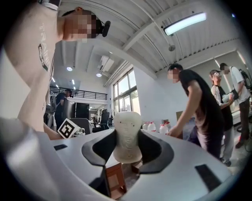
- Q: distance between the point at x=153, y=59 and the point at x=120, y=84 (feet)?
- My estimate is 13.3ft.
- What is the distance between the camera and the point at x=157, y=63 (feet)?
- Around 6.6ft.
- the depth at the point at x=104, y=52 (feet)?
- Maybe 13.1ft.
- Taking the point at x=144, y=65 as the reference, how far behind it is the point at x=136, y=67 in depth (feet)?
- It's 5.9ft farther away.
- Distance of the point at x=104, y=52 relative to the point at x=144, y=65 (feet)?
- Around 14.2ft, point to point.
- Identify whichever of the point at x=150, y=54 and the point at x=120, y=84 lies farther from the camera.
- The point at x=120, y=84 is further away.
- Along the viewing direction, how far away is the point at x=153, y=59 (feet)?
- Maybe 6.0ft.
